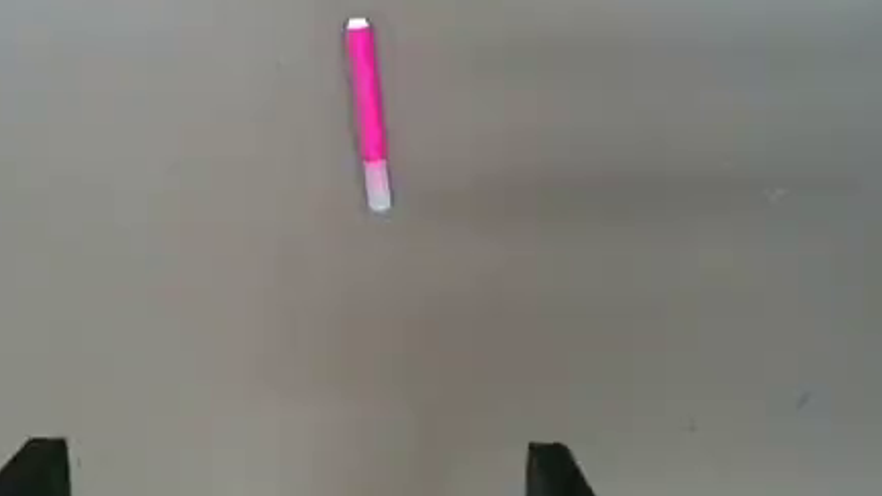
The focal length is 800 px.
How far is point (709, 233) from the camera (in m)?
0.573
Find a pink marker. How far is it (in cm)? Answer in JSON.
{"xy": [362, 45], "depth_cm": 52.9}
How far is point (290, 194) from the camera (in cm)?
56.6
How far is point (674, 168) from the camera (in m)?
0.560
